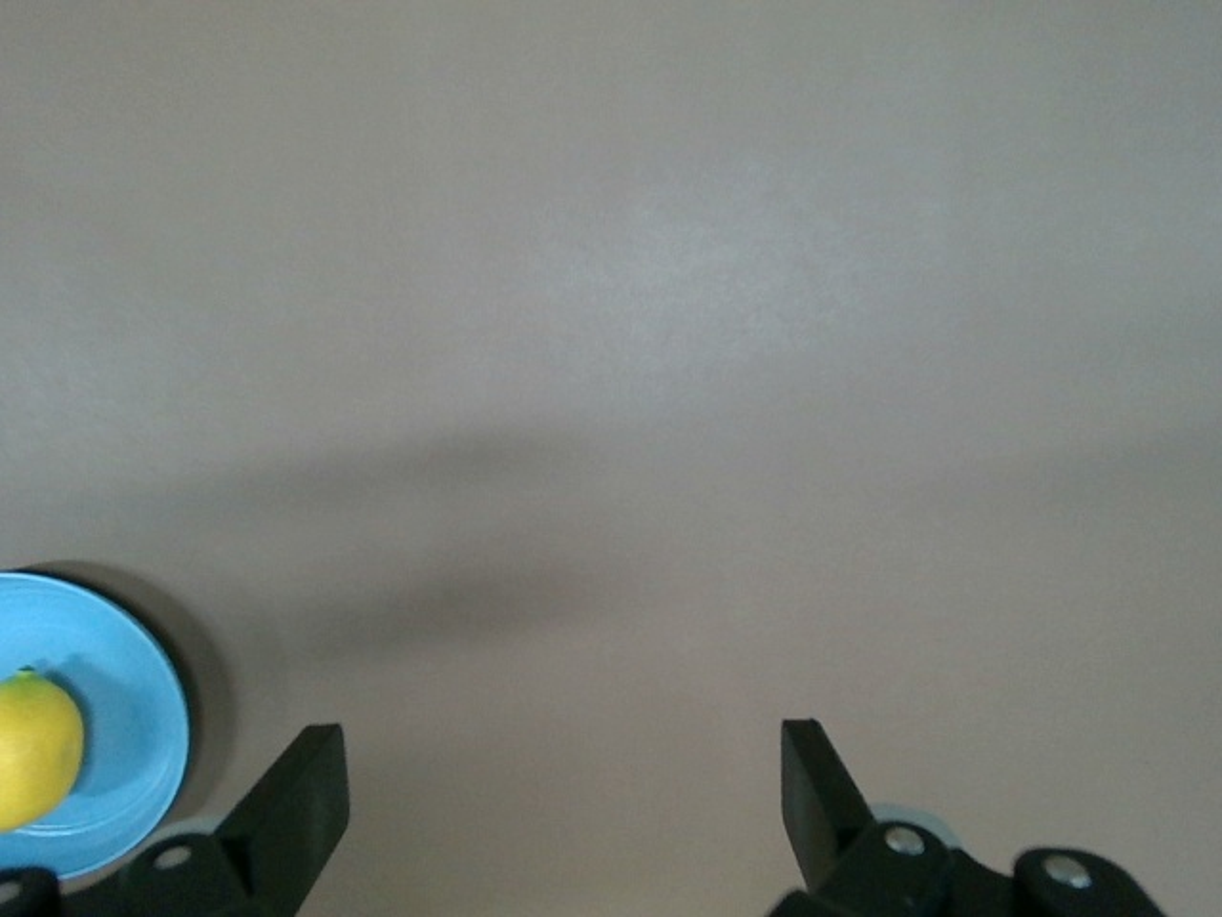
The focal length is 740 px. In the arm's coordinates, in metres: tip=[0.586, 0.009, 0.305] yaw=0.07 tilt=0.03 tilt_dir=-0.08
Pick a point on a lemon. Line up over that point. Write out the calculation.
Lemon: at (41, 717)
Where the gripper would land: (578, 498)
Gap right in the image ≈ -0.321 m
Gap up in the image ≈ -0.119 m
Image right, in the arm's axes = (cos(yaw), sin(yaw)) = (cos(0.07), sin(0.07)) = (0.998, 0.070)
Image up, in the arm's axes = (-sin(yaw), cos(yaw)) = (-0.070, 0.998)
Move = gap right × image right + gap up × image up = -0.321 × (0.998, 0.070) + (-0.119) × (-0.070, 0.998) = (-0.312, -0.141) m
Target = tip + move = (0.586, 0.009) + (-0.312, -0.141) = (0.274, -0.132) m
Length of the move = √((-0.312)² + (-0.141)²) = 0.342 m
Lined up already (within 0.02 m)? 0.342 ≥ 0.02, so no
